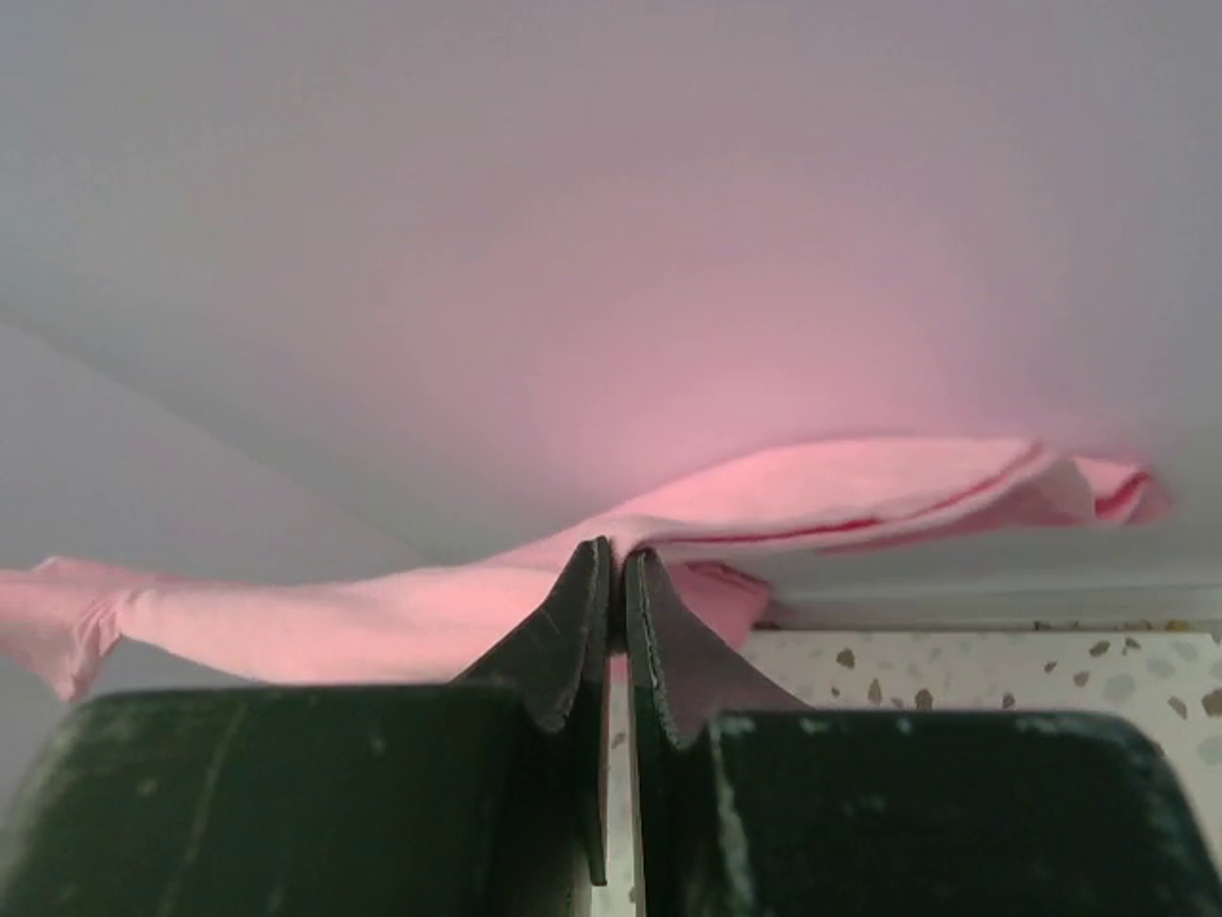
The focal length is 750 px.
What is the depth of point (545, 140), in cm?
32.7
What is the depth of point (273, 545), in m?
0.85
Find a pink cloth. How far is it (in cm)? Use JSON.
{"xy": [417, 625], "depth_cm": 24.5}
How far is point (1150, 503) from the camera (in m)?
0.41
